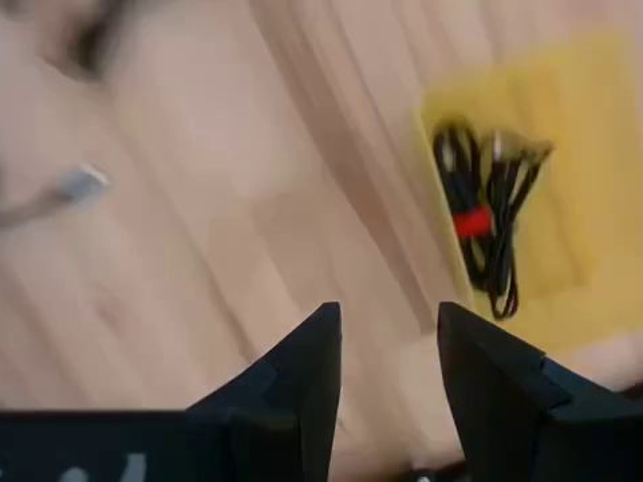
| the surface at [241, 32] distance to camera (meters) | 0.30 |
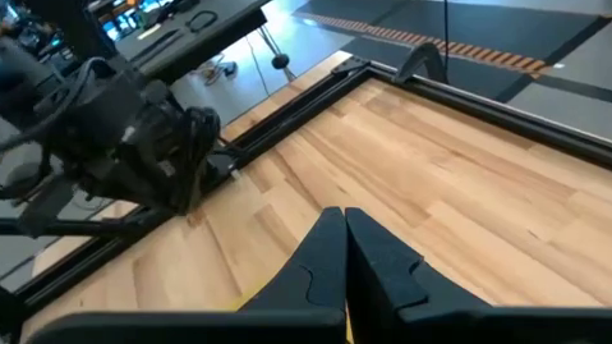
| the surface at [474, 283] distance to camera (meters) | 0.41 |
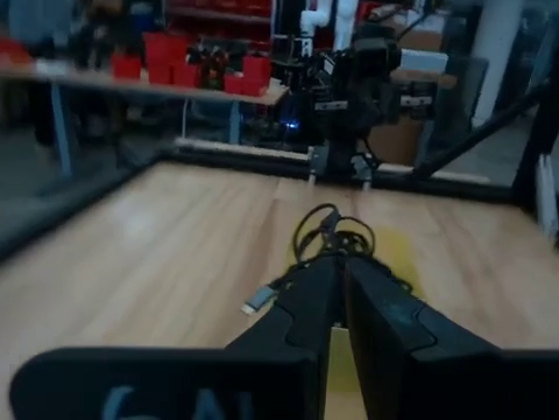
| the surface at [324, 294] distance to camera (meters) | 0.08 |
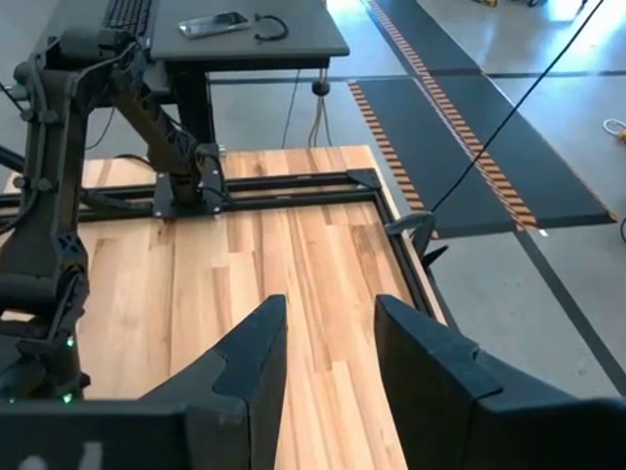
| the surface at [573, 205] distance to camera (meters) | 2.35 |
